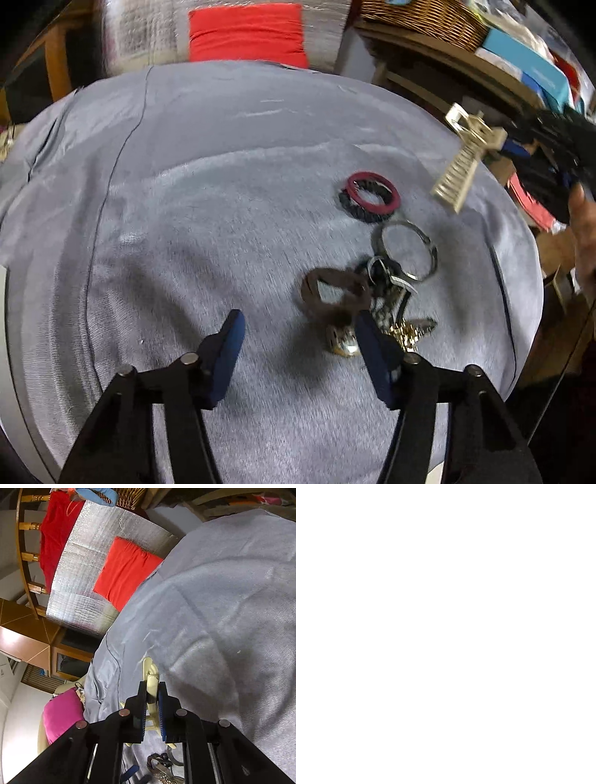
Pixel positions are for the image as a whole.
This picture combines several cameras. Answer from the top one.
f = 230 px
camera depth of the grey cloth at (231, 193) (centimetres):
19.7
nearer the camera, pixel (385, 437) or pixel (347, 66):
pixel (385, 437)
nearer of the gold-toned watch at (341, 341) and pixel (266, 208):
gold-toned watch at (341, 341)
